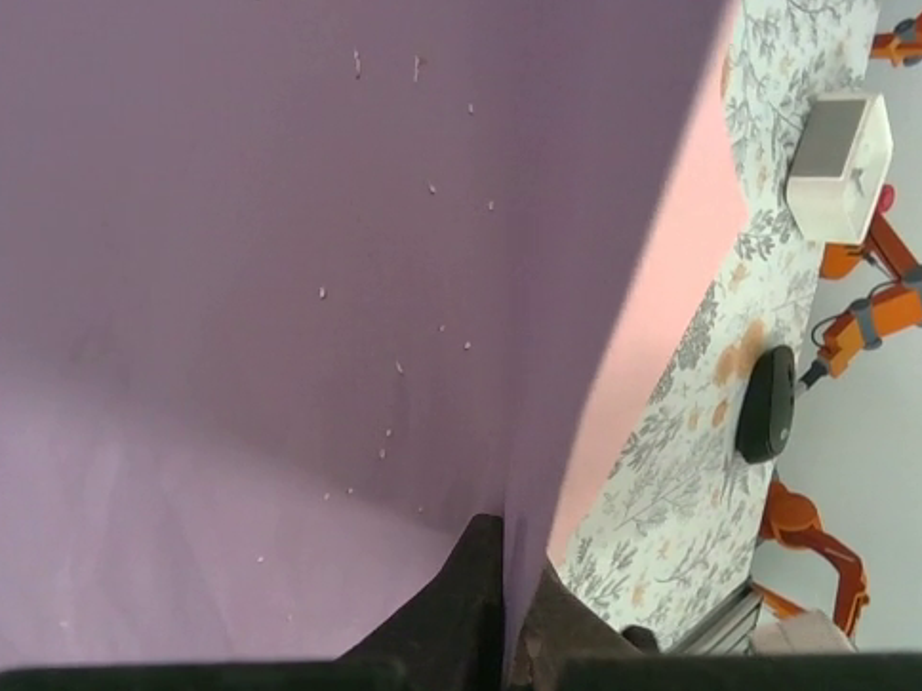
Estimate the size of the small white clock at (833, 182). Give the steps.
Real size ≈ 10.2 cm
Opposite edges: (815, 239), (864, 94)
Apparent size = sqrt((864 - 815)^2 + (239 - 94)^2) = 153 px
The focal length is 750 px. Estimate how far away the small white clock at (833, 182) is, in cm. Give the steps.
Depth = focal length * real size / apparent size = 750 * 10.2 / 153 = 50.0 cm
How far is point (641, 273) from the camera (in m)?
0.40
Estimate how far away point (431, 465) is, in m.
0.29
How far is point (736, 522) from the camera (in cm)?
66.6
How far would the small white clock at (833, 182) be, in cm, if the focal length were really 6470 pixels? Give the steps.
Depth = focal length * real size / apparent size = 6470 * 10.2 / 153 = 431.3 cm
